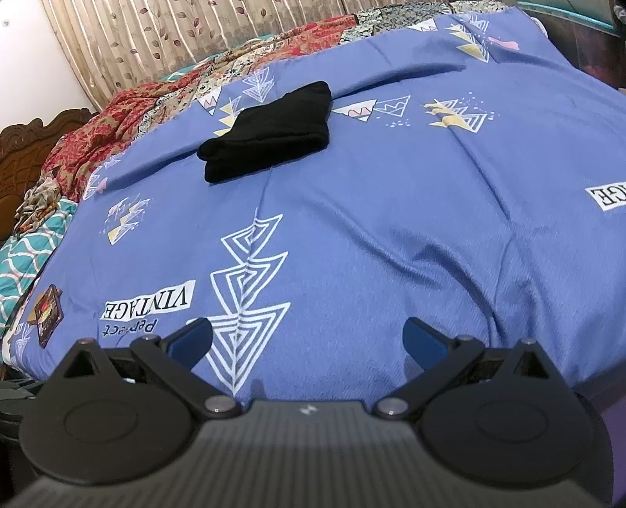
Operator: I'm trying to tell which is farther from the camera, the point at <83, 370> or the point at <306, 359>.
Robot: The point at <306, 359>.
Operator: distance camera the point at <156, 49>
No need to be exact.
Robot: 1009 mm.
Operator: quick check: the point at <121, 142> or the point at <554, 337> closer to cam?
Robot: The point at <554, 337>.
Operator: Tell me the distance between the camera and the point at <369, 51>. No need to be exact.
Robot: 511 mm.
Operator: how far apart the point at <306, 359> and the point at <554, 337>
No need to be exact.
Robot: 176 mm.
